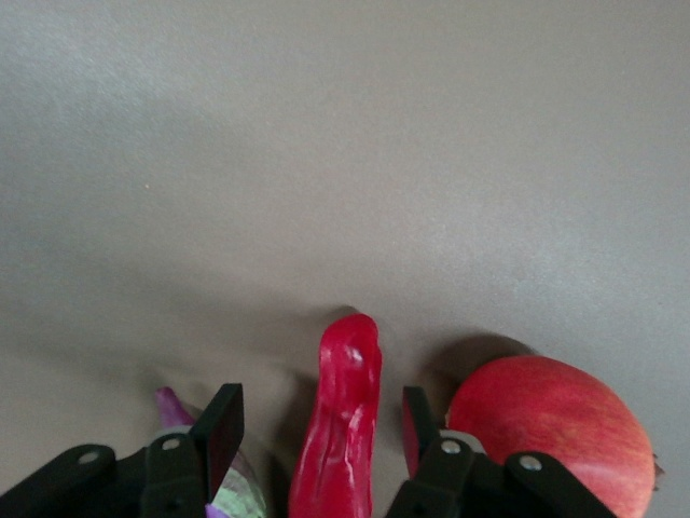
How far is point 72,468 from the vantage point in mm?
100

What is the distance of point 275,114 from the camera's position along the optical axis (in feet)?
0.576

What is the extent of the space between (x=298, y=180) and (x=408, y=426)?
4.24 inches

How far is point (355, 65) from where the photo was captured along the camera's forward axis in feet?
0.575

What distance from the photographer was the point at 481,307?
198 millimetres

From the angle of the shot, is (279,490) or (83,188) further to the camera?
(279,490)

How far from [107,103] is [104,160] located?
0.075 ft

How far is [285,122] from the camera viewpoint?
0.578 ft

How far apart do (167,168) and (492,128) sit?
0.464ft

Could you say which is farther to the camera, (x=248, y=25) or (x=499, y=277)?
(x=499, y=277)

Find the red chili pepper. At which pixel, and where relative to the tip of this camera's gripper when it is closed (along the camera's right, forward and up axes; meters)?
(340,433), offset (0.007, 0.000, -0.004)

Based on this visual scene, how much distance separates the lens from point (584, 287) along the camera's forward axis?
7.92 inches

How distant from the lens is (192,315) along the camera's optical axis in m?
0.185

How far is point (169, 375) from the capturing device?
0.188m

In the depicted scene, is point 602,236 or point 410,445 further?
point 602,236

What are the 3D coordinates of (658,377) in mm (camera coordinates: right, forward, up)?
(159, 213, -58)

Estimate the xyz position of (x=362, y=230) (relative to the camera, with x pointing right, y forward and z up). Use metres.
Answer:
(0.006, 0.186, 0.015)
